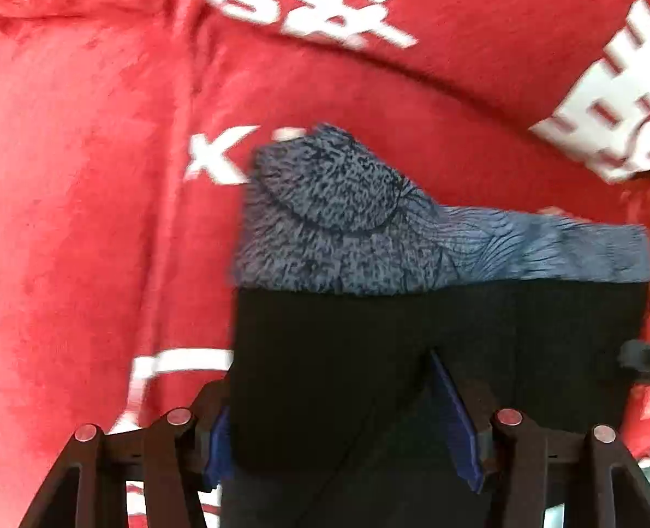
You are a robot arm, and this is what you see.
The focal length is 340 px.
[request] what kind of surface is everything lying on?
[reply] a soft red cloth with white markings
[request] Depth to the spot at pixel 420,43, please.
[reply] 223 mm
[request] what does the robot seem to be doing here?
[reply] handling or folding a piece of fabric
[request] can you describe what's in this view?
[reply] a black piece of fabric, maybe clothing, with a patterned blue-grey band along its top edge lies on a red cloth with white printed designs. two dark gripper jaws reach in from the bottom, over or near the black fabric.
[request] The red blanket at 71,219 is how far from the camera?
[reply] 175 mm
